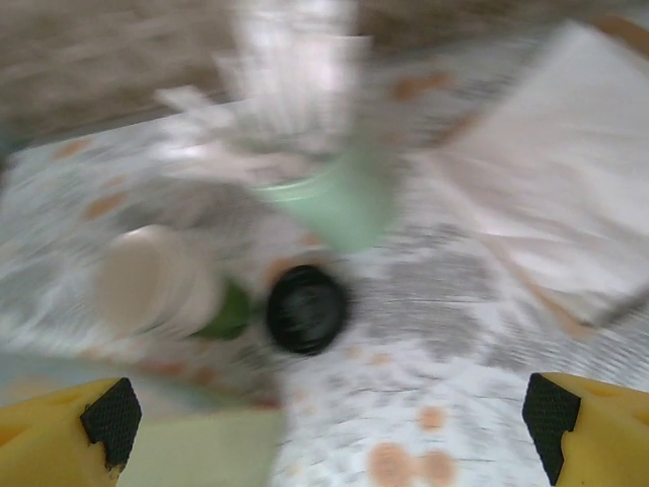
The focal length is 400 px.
Along the camera's viewing axis, the round black lid located at <306, 309> is 40.3 cm out.
The distance between the lens and point <111, 224> is 58.9 cm.
The depth of point <17, 80> is 65.1 cm.
Of point <564, 57> and point <312, 162>, nearest the camera position is point <312, 162>.
The vector from point <312, 162> to the round black lid located at <306, 309> has a length of 17.7 cm.
As for point <599, 113> and point <560, 263>, the farther away is point <599, 113>.
